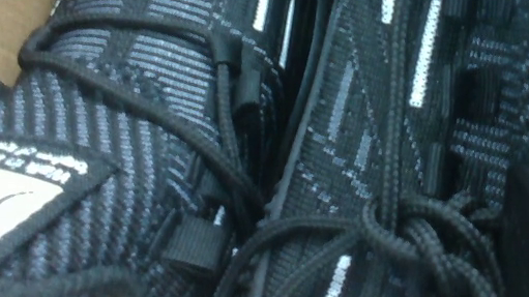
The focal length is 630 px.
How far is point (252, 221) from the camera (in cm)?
15.6
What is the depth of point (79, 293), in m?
0.117
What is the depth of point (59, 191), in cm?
12.6
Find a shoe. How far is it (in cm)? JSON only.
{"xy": [162, 87], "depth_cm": 16.1}
